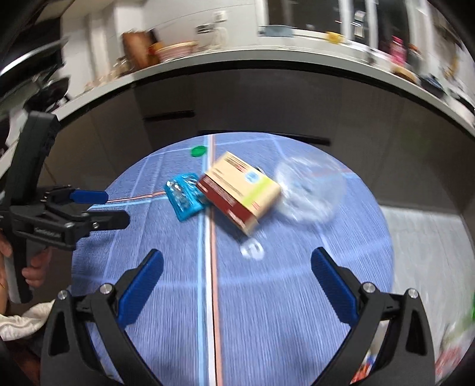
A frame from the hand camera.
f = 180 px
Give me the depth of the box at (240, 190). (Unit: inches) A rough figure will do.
10 in
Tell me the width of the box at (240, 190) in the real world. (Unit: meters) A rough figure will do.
0.08 m
